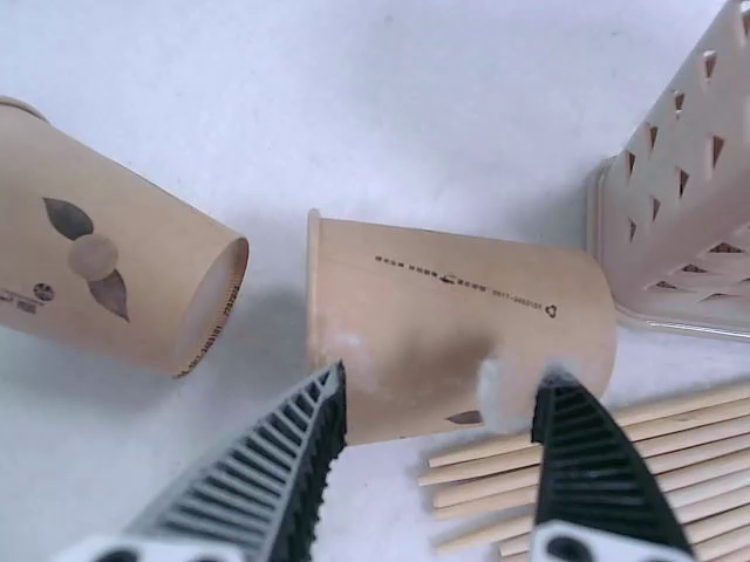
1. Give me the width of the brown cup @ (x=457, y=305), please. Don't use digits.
Five centimetres
